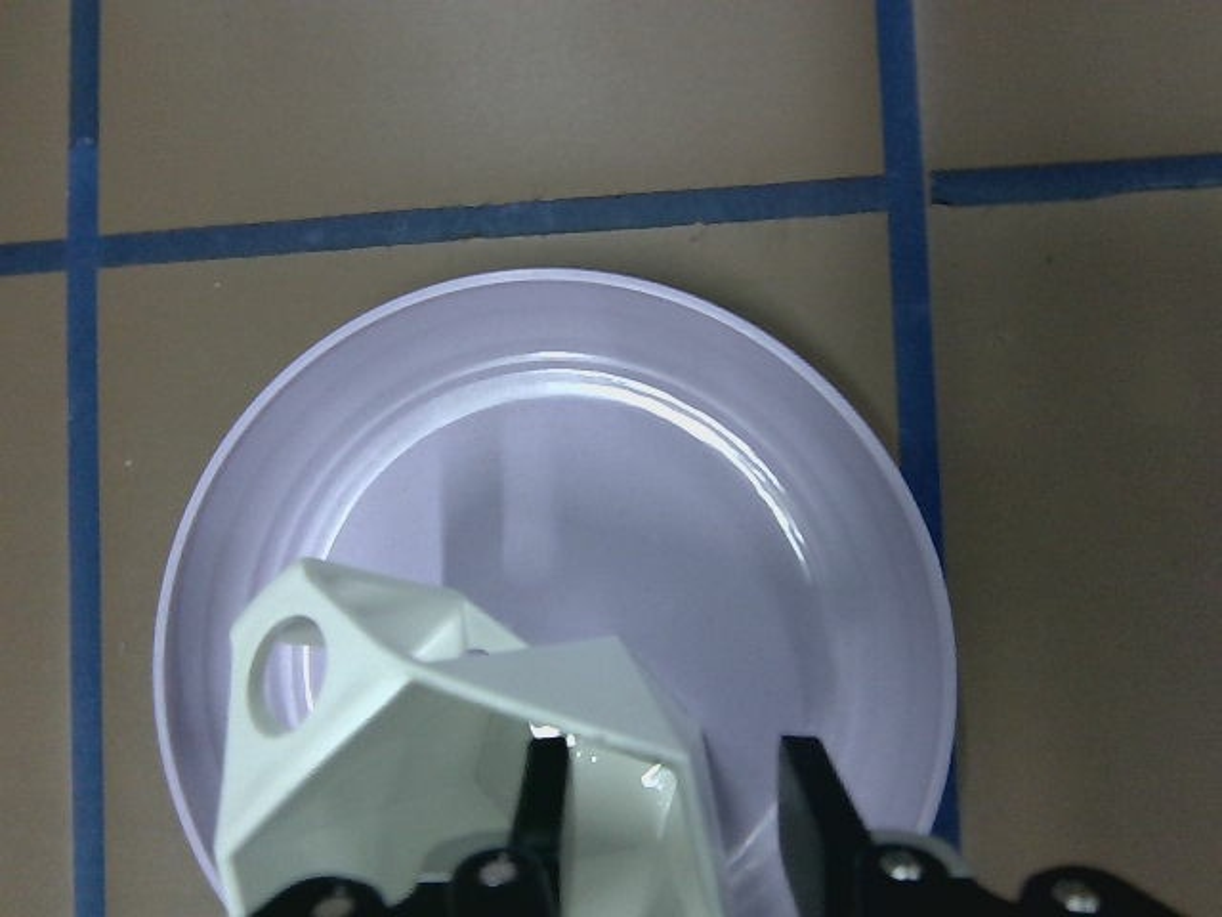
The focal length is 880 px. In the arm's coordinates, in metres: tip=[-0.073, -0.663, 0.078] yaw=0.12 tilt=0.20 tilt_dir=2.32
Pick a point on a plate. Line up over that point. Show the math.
Plate: pixel (587, 449)
Where the gripper would land: (685, 773)
Gap right in the picture ≈ -0.027 m
Gap up in the picture ≈ 0.065 m
Picture right, in the arm's axes = (cos(yaw), sin(yaw)) = (cos(0.12), sin(0.12)) = (0.993, 0.120)
Picture up, in the arm's axes = (-sin(yaw), cos(yaw)) = (-0.120, 0.993)
Move = gap right * picture right + gap up * picture up = -0.027 * (0.993, 0.120) + 0.065 * (-0.120, 0.993) = (-0.035, 0.061) m
Target = tip + move = (-0.073, -0.663) + (-0.035, 0.061) = (-0.108, -0.602) m
Length of the move = sqrt((-0.035)^2 + 0.061^2) = 0.070 m
Lined up to begin with (within 0.02 m)? 0.070 >= 0.02, so no
